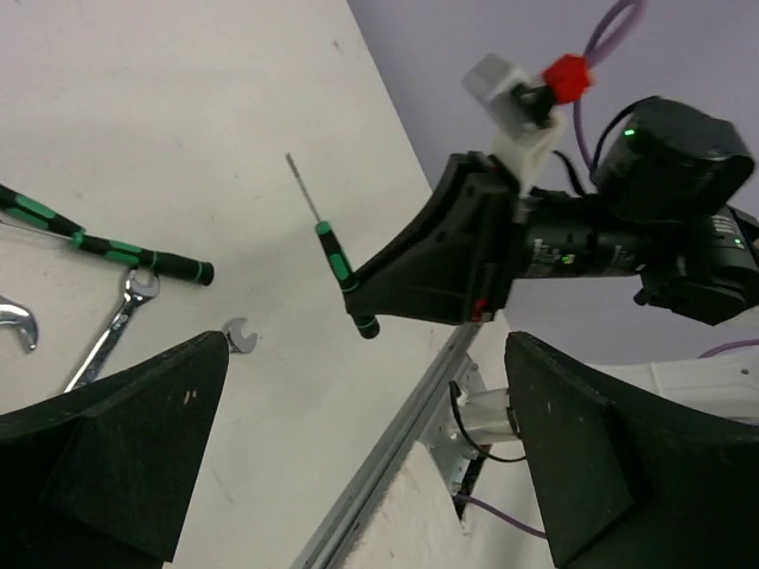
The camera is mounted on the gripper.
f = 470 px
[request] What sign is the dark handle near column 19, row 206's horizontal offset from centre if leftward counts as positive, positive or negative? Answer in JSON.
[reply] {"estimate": "positive"}
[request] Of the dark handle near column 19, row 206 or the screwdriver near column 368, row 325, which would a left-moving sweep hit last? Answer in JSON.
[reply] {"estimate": "the dark handle"}
